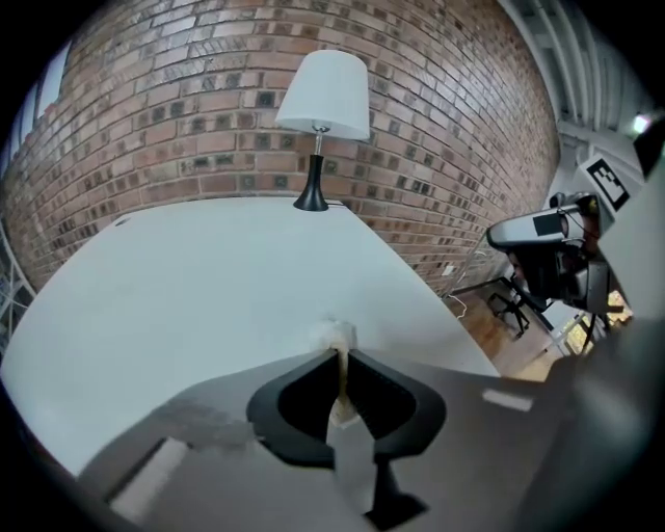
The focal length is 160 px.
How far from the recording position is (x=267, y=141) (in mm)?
349

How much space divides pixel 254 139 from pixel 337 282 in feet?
1.55

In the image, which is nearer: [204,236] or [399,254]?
[204,236]

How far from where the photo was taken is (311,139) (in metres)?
0.38

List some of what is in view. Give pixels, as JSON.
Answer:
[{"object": "lamp", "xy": [322, 98]}, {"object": "brick wall", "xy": [167, 113]}]

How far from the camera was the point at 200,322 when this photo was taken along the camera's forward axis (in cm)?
11.2

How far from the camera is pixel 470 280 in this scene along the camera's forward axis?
1408 mm

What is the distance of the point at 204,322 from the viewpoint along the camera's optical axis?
113 millimetres

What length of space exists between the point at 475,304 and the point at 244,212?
216.3 cm

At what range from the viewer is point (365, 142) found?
0.42 metres

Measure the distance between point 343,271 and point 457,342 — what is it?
0.16 m

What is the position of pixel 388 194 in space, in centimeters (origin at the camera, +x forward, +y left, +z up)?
(56.4, -20.2, 30.4)

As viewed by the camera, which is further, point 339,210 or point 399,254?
point 399,254

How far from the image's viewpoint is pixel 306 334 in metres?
0.13

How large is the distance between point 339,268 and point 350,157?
43.9cm

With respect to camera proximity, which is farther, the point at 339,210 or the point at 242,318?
the point at 339,210

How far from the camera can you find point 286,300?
152mm

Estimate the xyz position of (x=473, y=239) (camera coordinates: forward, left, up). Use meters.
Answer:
(0.941, -1.018, 0.244)
